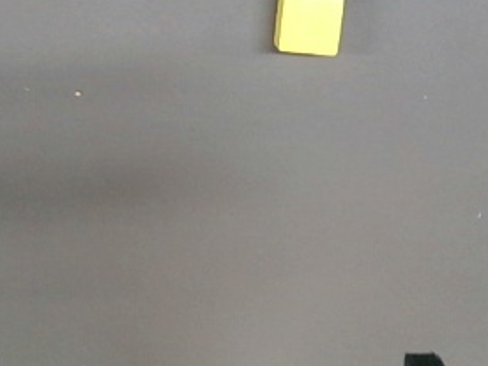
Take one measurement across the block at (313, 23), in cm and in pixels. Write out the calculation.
Actual size ~ 5.5 cm
Edge pixels: (275, 20), (342, 26)
Size in the image = sqrt((342 - 275)**2 + (26 - 20)**2) = 67 px
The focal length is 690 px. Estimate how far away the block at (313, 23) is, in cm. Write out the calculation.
Depth = focal length * actual size / size in the image = 690 * 5.5 / 67 = 56.6 cm
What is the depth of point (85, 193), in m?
0.632
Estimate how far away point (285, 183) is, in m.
0.636
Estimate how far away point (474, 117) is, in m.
0.629
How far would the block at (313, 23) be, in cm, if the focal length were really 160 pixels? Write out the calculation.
Depth = focal length * actual size / size in the image = 160 * 5.5 / 67 = 13.1 cm
